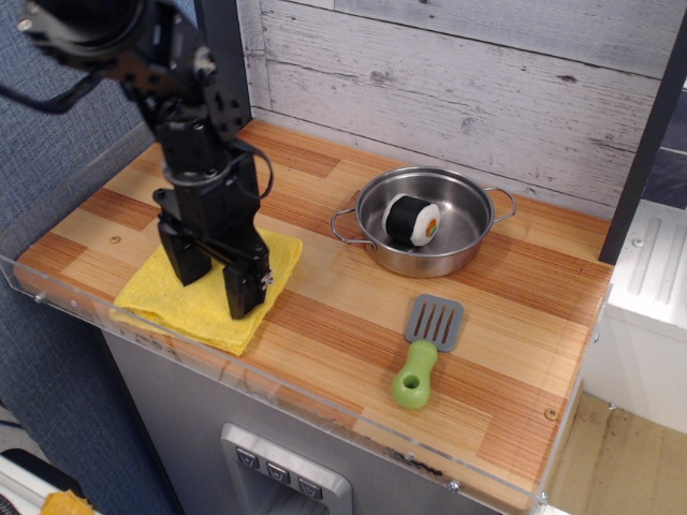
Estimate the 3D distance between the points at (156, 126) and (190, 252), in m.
0.120
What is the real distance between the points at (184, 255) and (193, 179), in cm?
9.3
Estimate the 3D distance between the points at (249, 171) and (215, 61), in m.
0.080
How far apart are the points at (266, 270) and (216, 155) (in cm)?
7.9
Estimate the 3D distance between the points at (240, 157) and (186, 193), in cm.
3.9
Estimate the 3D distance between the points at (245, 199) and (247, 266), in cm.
4.4
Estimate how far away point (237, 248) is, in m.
0.398
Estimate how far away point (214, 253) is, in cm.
42.6
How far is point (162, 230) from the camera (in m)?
0.437
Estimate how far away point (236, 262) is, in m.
0.409
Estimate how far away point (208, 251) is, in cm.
43.0
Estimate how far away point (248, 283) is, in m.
0.413
